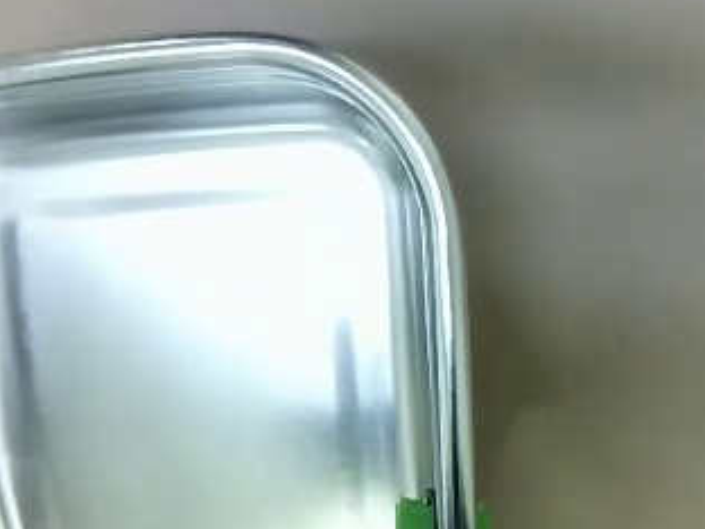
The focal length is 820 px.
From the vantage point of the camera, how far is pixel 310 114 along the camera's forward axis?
15.0 cm

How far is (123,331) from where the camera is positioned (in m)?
0.16

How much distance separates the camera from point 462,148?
161 millimetres

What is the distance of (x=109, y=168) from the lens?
154 mm

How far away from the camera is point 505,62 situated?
0.16 m

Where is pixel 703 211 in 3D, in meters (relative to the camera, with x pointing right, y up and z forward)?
(0.071, 0.011, 0.157)

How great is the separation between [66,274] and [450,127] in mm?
82

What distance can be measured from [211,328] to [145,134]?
39mm

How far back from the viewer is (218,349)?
159 millimetres

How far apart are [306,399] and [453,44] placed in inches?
2.98

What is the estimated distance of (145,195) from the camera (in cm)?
15.4

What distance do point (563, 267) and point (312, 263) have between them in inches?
2.01

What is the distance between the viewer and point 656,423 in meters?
0.17

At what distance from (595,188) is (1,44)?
0.13 meters

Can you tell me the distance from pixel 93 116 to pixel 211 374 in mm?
55

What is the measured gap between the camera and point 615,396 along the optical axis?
6.52 inches

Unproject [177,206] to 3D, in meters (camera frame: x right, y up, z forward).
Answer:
(-0.033, 0.011, 0.154)

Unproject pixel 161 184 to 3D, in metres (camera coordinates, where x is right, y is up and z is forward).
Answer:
(-0.036, 0.015, 0.154)
